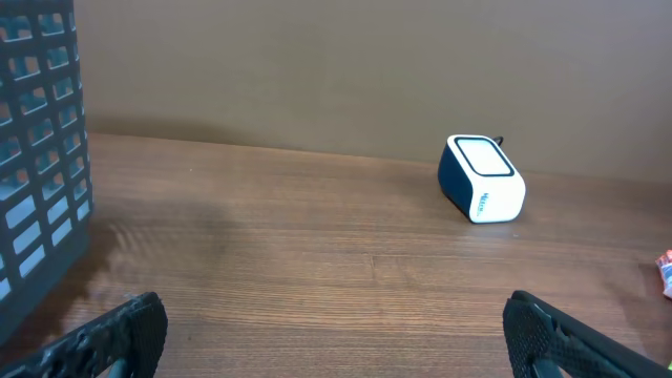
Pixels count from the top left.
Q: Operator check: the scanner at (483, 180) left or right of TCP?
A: right
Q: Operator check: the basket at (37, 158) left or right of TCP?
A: left
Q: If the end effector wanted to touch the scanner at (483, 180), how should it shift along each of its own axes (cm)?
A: right 19.6, down 11.8 and forward 34.8
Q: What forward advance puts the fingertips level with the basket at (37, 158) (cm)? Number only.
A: 15.9
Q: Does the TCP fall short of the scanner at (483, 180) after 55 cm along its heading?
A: No
